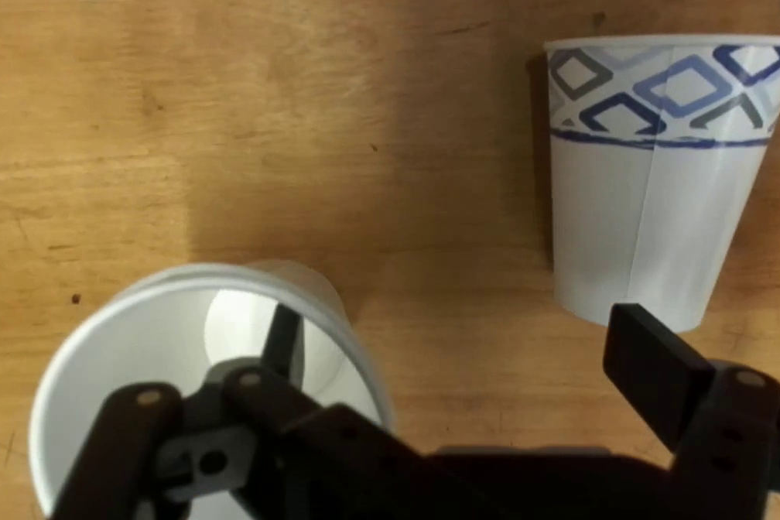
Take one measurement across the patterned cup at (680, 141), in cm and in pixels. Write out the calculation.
Physical size ≈ 9.7 cm
Edge pixels: (679, 34), (683, 331)
Size in pixels = sqrt((683 - 679)^2 + (331 - 34)^2) = 297 px
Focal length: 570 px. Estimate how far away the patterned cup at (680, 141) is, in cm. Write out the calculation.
Distance from the camera = focal length * physical size / size in pixels = 570 * 9.7 / 297 = 18.6 cm
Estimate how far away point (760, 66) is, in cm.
16.0
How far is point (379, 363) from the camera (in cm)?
25.4
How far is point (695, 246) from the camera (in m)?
0.183
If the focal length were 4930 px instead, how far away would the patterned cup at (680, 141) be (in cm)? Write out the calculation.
Distance from the camera = focal length * physical size / size in pixels = 4930 * 9.7 / 297 = 161.0 cm
